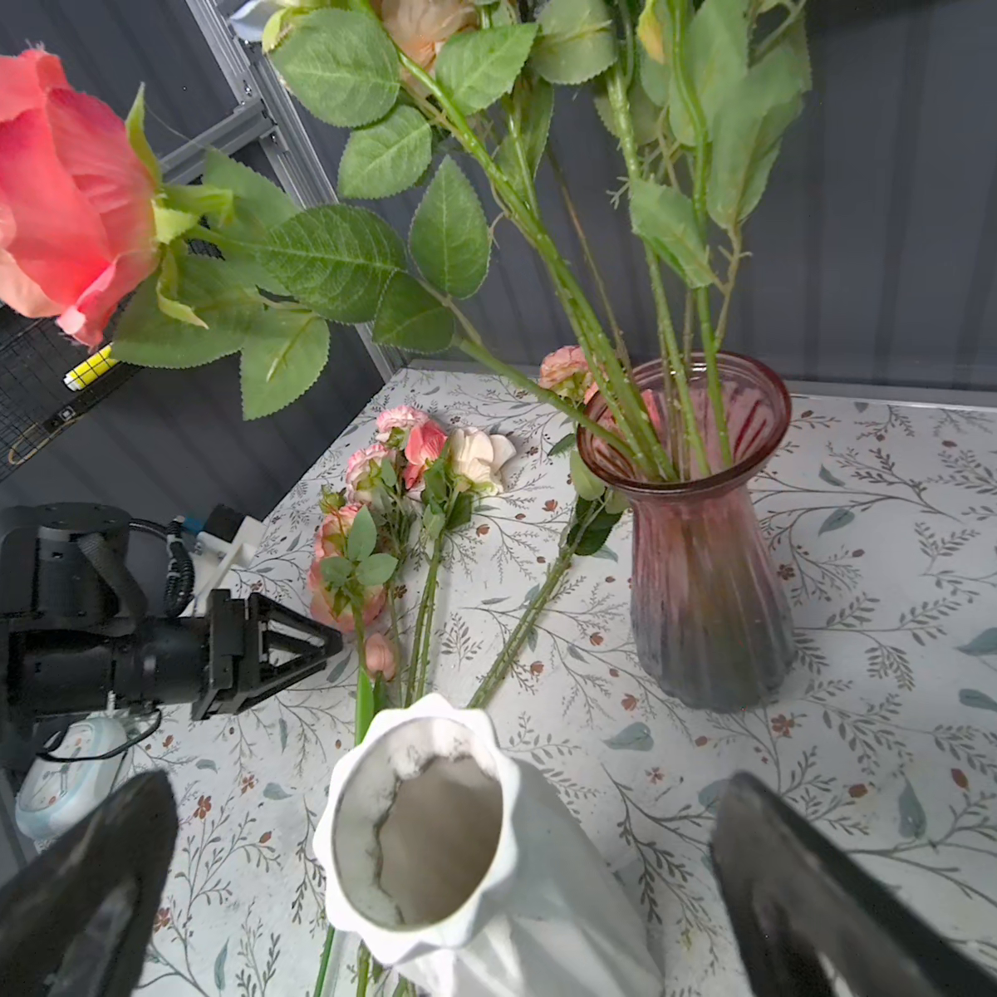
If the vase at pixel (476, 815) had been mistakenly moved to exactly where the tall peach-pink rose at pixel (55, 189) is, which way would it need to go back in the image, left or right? right
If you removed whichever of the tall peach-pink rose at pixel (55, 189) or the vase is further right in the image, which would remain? the tall peach-pink rose
